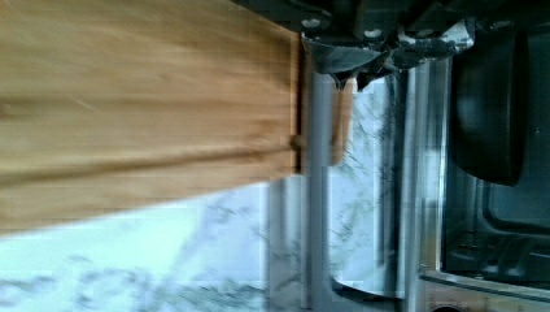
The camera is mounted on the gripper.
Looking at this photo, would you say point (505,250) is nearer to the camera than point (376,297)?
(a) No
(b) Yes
a
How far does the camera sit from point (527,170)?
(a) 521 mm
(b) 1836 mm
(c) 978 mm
a
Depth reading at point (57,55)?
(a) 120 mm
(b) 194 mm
a
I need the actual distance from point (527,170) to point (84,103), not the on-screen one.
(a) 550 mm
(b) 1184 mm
a
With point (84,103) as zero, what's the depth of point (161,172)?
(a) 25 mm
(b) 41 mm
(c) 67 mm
a
